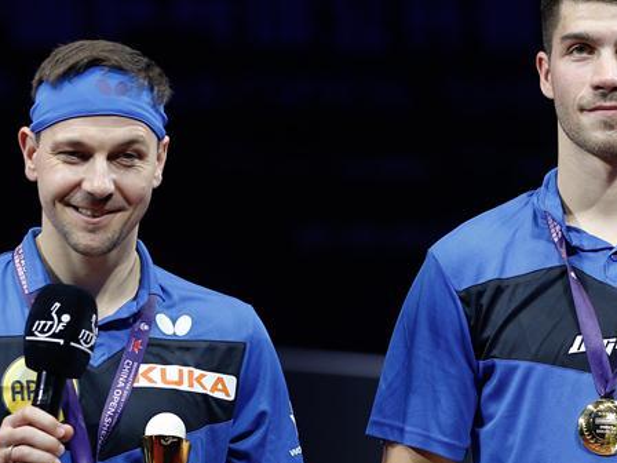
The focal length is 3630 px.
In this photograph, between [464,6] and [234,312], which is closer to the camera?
[234,312]

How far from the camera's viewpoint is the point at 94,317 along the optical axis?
6.40 metres

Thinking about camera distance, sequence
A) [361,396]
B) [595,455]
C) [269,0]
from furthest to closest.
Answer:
[269,0], [361,396], [595,455]

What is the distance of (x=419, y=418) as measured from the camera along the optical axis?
6863mm

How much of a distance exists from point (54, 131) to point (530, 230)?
964 mm

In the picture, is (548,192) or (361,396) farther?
(361,396)

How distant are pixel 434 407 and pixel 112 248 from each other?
2.24 ft

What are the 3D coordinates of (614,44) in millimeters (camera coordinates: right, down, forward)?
(568, -346, 6724)

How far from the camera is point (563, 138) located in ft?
22.8

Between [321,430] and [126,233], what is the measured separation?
10186mm

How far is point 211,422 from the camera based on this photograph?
270 inches

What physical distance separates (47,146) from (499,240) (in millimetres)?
910

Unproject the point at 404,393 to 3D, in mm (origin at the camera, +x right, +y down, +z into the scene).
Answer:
(183, 309, 6937)

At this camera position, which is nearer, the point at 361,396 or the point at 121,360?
the point at 121,360

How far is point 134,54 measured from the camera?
23.1 feet

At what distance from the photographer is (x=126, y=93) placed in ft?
22.4

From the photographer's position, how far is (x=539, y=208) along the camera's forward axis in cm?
709

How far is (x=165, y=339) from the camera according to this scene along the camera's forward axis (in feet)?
22.6

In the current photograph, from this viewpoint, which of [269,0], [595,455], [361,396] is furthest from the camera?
[269,0]

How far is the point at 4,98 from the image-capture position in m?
21.3

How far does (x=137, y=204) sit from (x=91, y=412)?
40 centimetres

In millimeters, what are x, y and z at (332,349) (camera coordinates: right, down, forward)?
(146, 713, 21986)

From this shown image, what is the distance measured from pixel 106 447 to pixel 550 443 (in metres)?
0.81
